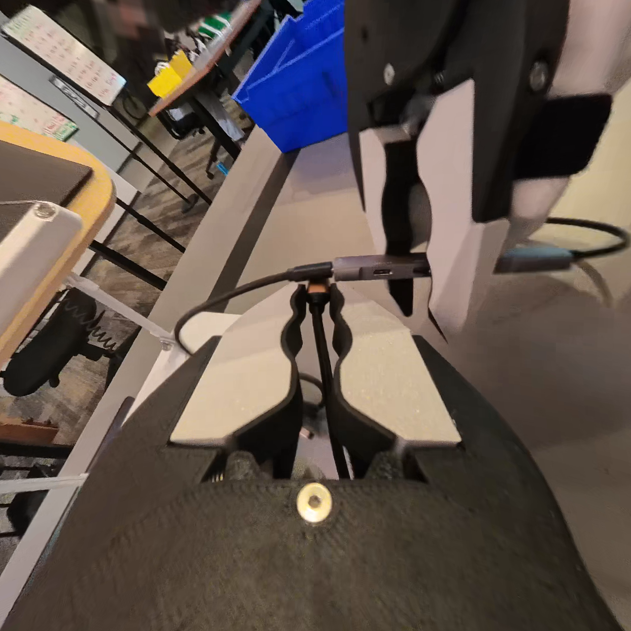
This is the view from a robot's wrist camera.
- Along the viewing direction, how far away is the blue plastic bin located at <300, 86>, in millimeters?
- Around 337 mm.
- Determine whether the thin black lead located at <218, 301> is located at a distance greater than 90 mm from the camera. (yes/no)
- Yes.
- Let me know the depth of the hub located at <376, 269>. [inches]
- I'd say 5.2 in.
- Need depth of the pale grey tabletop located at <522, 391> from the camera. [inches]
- Roughly 6.1 in.
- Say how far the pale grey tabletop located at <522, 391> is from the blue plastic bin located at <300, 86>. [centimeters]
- ~39.5 cm
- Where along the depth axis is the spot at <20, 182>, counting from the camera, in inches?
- The spot at <20, 182> sits about 7.9 in away.
